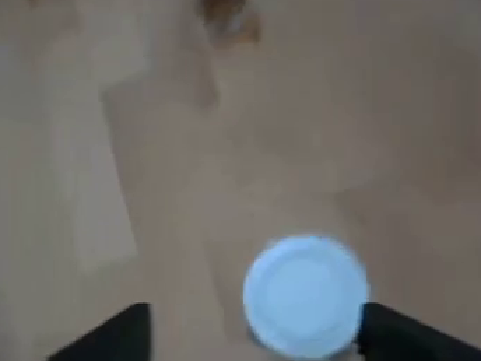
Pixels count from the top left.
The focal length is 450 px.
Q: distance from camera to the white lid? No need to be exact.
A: about 164 millimetres
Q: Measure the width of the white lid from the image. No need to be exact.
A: about 44 millimetres
